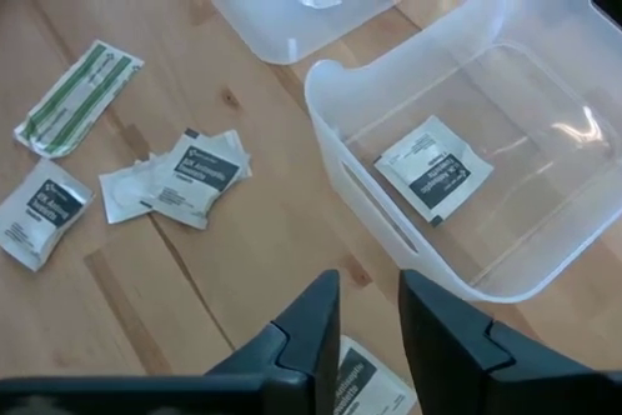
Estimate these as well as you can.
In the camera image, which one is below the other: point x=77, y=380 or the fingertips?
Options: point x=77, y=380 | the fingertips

point x=77, y=380

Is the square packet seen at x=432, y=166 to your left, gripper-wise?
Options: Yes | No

No

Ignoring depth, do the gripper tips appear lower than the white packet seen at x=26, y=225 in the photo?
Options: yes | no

yes

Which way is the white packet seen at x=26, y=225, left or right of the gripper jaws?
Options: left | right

left

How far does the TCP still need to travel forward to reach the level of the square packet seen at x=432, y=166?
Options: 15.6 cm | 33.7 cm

15.6 cm

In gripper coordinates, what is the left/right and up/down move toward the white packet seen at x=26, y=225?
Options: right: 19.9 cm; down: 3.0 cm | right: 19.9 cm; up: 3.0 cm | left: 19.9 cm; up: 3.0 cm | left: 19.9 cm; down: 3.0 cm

left: 19.9 cm; down: 3.0 cm

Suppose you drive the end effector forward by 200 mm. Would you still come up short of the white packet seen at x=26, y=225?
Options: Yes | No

No

